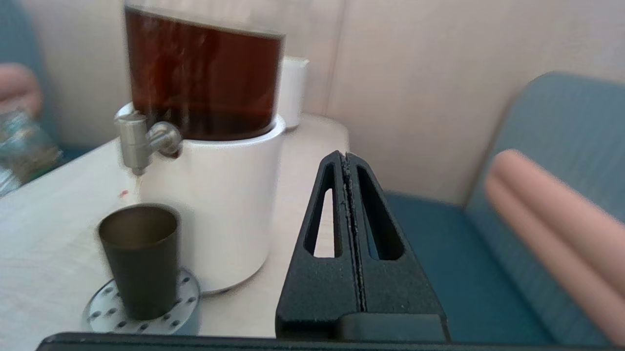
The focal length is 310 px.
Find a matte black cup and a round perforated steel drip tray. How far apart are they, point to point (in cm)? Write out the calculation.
Matte black cup: pixel (137, 230), depth ≈ 34.4 cm
Round perforated steel drip tray: pixel (105, 318), depth ≈ 34.2 cm
Difference across the image ≈ 10.3 cm
Depth difference = 34.4 − 34.2 = 0.2 cm
Distance = √(difference across the image² + depth difference²) = √(10.3² + 0.2²) = 10.3 cm
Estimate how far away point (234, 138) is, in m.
0.37
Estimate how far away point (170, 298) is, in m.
0.35
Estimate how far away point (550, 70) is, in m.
1.17
